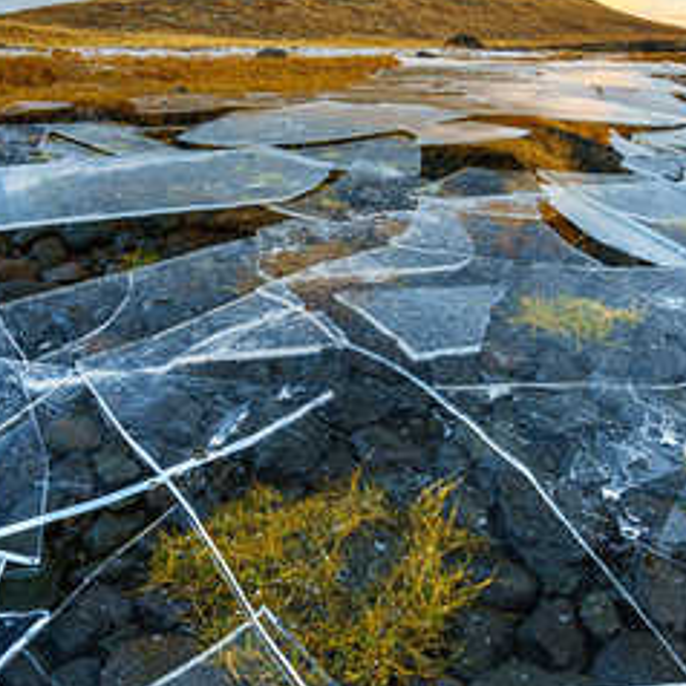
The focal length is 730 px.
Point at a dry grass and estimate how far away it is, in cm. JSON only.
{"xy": [332, 580], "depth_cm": 108.7}
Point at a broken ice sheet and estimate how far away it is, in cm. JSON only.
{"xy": [73, 191], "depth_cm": 227.2}
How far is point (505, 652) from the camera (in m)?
1.017
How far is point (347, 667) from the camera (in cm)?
99.2
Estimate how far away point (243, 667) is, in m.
1.003
